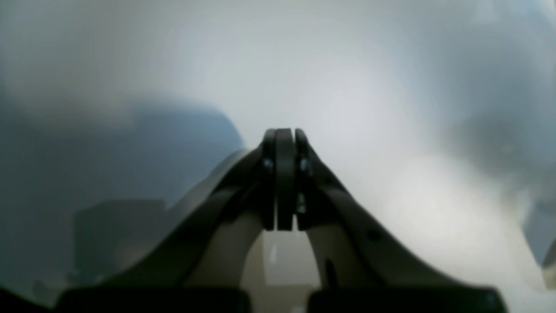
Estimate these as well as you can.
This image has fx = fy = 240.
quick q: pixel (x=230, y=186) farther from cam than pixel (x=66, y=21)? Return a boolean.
false
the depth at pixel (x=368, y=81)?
about 163mm
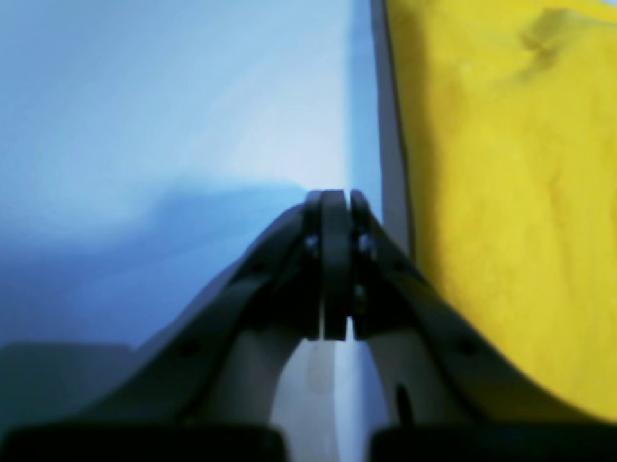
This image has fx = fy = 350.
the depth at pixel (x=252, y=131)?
about 120mm
